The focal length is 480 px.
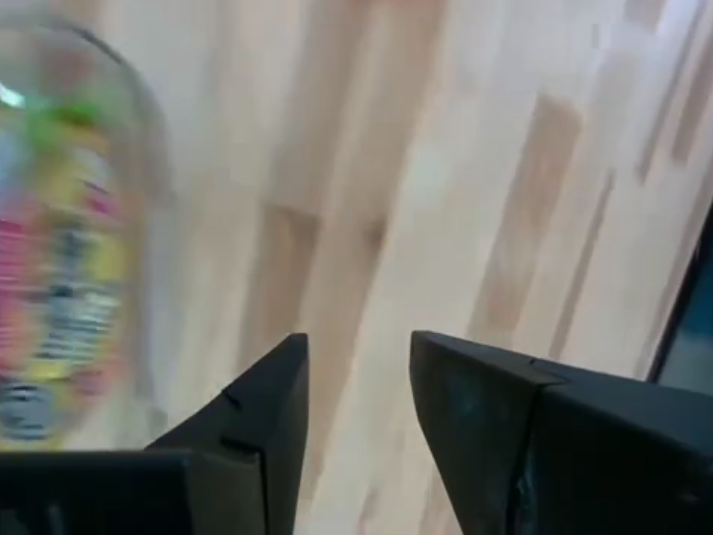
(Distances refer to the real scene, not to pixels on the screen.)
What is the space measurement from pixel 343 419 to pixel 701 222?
363 mm

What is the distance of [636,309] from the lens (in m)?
0.426

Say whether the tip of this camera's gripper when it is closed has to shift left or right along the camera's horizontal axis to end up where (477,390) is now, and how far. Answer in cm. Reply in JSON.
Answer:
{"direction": "right", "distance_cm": 1.9}

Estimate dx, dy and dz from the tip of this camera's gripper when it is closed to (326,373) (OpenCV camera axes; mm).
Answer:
(-20, 46, 191)

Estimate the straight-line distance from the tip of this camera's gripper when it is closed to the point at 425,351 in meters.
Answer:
0.018

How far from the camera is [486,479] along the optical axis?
0.238 feet

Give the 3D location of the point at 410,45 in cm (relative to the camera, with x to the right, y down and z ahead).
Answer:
(3.1, -13.0, 28.6)

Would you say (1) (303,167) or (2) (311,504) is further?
(2) (311,504)

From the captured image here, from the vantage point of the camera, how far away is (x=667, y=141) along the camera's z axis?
405 mm

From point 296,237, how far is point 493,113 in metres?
0.156

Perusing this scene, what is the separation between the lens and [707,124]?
16.72 inches

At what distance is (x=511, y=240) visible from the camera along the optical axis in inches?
13.76

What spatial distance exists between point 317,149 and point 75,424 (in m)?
0.195

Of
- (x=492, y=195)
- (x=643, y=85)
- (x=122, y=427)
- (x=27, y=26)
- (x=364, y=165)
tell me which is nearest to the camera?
(x=27, y=26)

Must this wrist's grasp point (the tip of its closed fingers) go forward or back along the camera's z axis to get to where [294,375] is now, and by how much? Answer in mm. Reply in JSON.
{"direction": "back", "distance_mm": 30}

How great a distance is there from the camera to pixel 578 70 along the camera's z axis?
0.349m

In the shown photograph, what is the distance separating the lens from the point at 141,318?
243mm

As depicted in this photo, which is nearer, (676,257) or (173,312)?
(173,312)

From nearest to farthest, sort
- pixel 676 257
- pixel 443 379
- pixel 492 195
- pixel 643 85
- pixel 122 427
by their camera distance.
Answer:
pixel 443 379, pixel 122 427, pixel 492 195, pixel 643 85, pixel 676 257

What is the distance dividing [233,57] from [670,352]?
453mm

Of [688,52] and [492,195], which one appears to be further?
[688,52]

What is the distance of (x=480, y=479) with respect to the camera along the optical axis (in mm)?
74

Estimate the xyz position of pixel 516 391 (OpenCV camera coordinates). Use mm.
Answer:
(22, 17, 69)

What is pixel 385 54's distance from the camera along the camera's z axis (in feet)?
0.920

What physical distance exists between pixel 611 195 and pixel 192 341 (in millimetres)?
328

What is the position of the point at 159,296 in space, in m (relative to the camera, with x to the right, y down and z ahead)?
(-0.104, 0.015, 0.245)

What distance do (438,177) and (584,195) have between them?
13.3 centimetres
